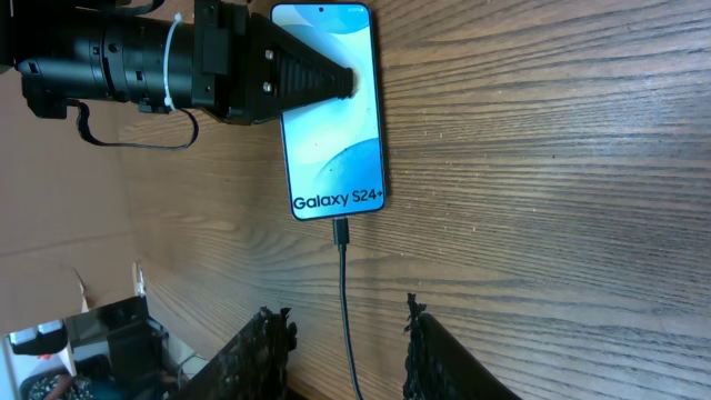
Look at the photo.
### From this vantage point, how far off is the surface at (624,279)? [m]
It's about 0.197 metres away.

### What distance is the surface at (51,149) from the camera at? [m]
0.688 metres or so.

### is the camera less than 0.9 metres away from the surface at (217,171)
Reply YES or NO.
YES

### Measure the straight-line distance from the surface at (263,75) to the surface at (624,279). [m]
roughly 0.247 metres

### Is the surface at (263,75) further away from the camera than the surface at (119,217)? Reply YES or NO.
NO

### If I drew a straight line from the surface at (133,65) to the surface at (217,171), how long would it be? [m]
It comes to 0.278 metres.

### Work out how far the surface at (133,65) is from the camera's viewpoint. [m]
Close to 0.221 metres.

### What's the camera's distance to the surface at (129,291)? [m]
I'd say 0.788 metres.

